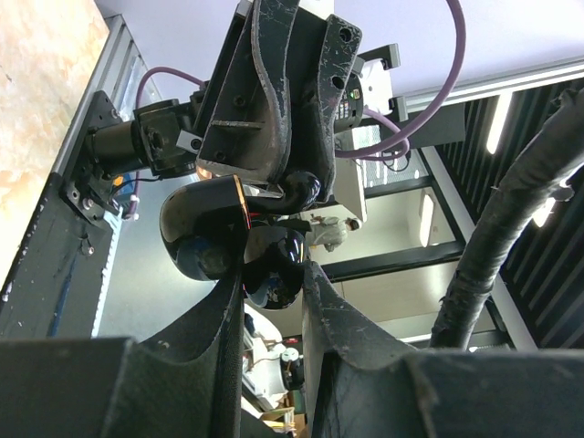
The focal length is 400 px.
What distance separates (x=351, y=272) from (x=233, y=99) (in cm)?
447.6

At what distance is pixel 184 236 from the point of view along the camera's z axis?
129 mm

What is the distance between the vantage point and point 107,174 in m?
0.48

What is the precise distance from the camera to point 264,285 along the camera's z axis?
0.432 feet

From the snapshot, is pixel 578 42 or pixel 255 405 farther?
pixel 255 405

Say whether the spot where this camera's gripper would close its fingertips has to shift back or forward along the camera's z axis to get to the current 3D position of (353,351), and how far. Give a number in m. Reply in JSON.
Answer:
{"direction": "back", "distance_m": 0.077}

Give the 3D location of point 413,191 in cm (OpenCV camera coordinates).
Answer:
(158.3, -36.5, 522.8)

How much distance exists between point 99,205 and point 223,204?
400 millimetres

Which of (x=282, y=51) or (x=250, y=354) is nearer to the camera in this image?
(x=282, y=51)

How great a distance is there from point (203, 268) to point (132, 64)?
65.6 centimetres

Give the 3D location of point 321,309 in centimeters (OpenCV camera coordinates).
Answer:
(0.7, 2.3, 10.0)

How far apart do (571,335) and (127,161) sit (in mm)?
3949

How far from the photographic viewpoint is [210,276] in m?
0.14

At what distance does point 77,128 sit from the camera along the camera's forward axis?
1.510 ft

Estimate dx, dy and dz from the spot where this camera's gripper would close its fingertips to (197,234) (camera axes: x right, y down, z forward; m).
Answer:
(-0.025, -0.014, -0.020)

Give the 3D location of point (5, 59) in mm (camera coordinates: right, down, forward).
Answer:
(-277, -154, 364)

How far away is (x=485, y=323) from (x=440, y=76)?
13.349 ft

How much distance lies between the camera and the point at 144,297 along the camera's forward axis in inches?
21.65

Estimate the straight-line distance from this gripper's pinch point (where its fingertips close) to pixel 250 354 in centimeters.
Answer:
94.1

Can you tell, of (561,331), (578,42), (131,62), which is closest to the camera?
(131,62)

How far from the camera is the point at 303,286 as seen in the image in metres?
0.13

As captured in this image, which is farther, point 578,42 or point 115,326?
point 578,42

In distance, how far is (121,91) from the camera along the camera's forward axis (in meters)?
0.61

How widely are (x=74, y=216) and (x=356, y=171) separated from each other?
805 millimetres

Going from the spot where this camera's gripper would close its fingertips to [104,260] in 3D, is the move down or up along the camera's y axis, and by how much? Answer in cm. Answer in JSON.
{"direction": "down", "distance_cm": 3.0}

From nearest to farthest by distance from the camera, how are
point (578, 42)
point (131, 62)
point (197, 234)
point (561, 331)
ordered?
point (197, 234) → point (131, 62) → point (578, 42) → point (561, 331)

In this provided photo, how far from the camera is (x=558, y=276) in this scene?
3.42 meters
